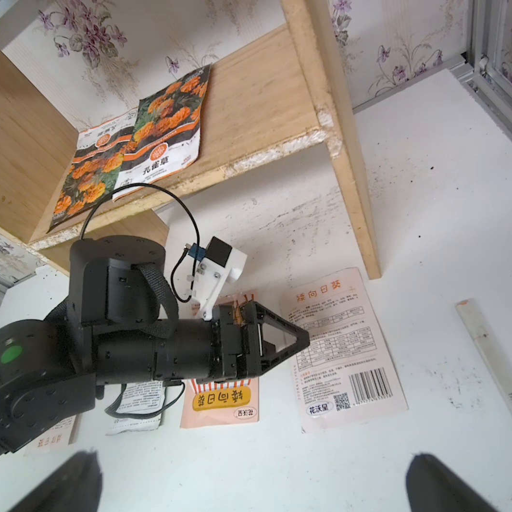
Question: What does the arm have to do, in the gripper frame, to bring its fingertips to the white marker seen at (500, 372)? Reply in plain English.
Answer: It's 9.1 inches to the right, 4.4 inches down and 6.8 inches forward in the gripper's frame.

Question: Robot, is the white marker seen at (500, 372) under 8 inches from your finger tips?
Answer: No

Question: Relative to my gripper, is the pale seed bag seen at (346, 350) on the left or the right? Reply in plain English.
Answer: Right for the pale seed bag seen at (346, 350).

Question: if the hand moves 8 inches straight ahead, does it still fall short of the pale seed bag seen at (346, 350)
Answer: Yes

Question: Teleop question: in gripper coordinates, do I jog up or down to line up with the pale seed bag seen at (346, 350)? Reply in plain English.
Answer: It's down in the gripper's frame.

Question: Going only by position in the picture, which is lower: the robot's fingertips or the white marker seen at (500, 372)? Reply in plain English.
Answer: In the picture, the robot's fingertips appear lower than the white marker seen at (500, 372).

